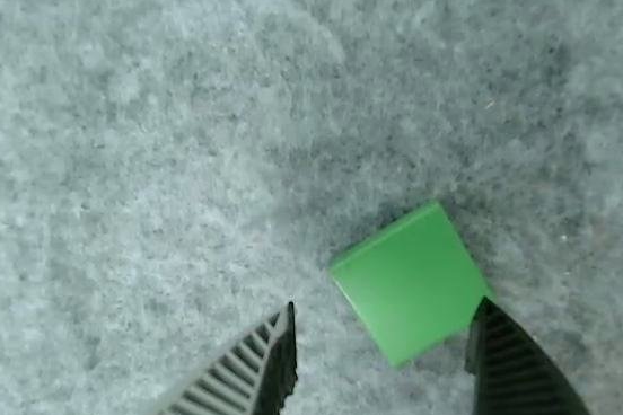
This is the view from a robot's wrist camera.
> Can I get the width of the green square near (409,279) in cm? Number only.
3.5
